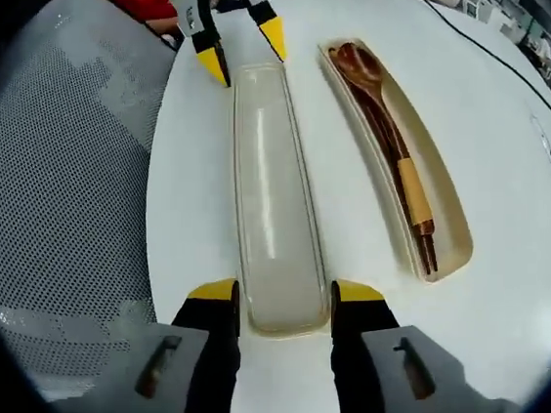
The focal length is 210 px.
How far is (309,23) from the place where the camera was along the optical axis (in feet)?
0.687

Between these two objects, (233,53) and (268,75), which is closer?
(268,75)

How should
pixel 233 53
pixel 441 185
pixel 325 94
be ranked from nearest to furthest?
1. pixel 441 185
2. pixel 325 94
3. pixel 233 53

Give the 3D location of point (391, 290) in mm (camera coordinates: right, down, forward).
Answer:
(78, 59, 117)

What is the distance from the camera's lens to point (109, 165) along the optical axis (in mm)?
167

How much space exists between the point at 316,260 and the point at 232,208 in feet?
0.234

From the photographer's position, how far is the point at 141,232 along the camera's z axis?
0.624 feet

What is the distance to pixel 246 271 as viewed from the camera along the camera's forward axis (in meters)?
0.135

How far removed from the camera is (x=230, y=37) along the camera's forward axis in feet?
0.746

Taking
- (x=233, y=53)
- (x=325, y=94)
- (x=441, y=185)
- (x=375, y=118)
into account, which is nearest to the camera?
(x=441, y=185)

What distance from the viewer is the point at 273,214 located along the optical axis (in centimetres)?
14.3

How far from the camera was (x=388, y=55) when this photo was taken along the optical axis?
171mm

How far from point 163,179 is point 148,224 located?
45 mm

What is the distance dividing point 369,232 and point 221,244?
0.347 feet

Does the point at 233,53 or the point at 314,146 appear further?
the point at 233,53

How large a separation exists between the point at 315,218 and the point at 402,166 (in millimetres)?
73

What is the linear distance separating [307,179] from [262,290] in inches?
3.31

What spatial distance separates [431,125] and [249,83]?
18.3 cm

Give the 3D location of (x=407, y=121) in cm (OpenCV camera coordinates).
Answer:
(10.5, -6.5, 12.9)

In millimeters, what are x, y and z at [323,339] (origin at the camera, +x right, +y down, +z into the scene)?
(32, 91, 117)

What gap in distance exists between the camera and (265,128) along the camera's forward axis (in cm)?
16.2

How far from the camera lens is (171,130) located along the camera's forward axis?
18.9 cm
